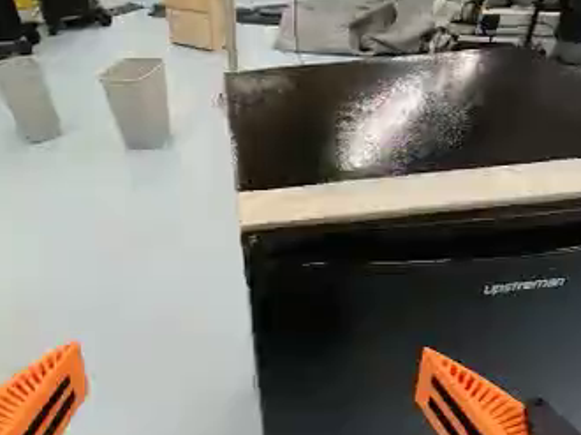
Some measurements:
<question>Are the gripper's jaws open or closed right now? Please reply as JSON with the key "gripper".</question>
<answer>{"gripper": "open"}</answer>
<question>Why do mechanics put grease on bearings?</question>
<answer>Grease reduces friction and wear between the moving parts and helps keep out dirt and moisture.</answer>
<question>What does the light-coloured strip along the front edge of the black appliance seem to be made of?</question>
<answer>It looks like it's made of wood.</answer>
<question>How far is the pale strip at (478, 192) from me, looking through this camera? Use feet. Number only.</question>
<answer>1.2</answer>
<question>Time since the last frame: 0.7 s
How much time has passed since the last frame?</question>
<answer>0.7 s</answer>
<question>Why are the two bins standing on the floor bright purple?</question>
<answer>They aren't purple; both bins are a dull beige-grey.</answer>
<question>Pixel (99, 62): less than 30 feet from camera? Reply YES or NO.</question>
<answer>YES.</answer>
